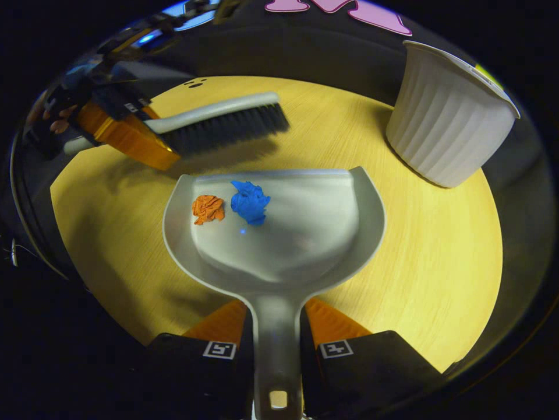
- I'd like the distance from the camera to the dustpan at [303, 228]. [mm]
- Approximately 177 mm.
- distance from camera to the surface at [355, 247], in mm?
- Close to 158 mm.
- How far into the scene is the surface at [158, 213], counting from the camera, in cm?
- Roughly 19.9 cm.
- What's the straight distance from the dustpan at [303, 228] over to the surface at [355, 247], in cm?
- roughly 5.4 cm
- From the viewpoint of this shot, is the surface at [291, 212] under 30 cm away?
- Yes
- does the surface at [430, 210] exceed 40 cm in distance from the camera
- No
